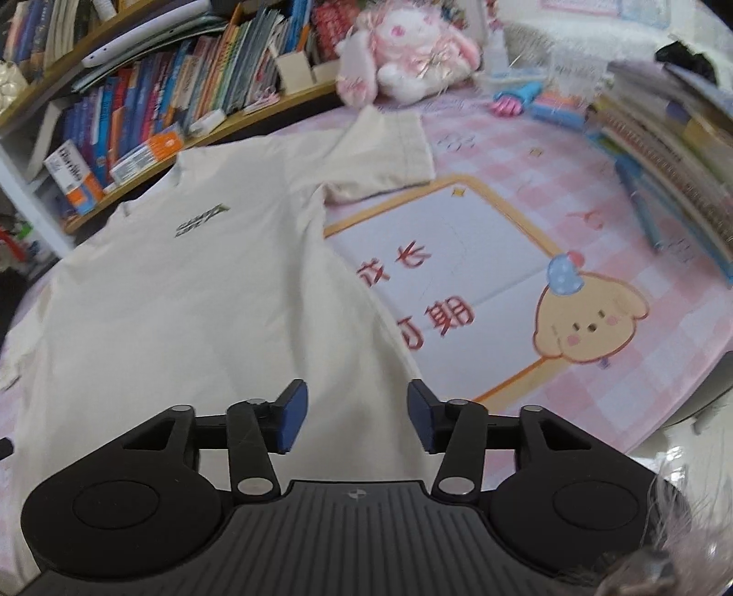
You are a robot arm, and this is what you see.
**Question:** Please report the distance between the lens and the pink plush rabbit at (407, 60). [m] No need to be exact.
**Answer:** About 0.41 m.

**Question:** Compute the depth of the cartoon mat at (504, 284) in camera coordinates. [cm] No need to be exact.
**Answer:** About 22 cm.

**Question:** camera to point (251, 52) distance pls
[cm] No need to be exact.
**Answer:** About 47 cm.

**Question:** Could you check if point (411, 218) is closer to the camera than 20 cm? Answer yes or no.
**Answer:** No.

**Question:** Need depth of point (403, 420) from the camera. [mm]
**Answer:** About 187 mm.

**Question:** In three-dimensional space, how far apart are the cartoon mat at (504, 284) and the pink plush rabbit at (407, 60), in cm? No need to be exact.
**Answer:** About 39 cm.

